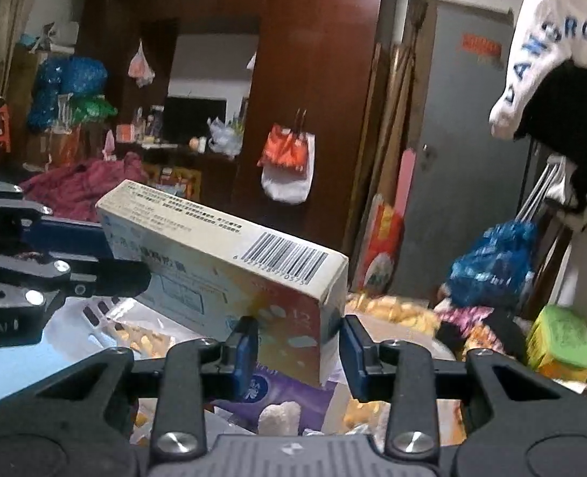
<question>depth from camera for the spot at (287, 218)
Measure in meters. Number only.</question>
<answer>2.58</answer>
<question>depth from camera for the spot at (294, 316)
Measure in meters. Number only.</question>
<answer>0.14</answer>
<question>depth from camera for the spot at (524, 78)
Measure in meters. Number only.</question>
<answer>0.93</answer>
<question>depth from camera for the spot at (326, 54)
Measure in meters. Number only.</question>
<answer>2.30</answer>
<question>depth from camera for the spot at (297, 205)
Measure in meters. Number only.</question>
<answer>2.54</answer>
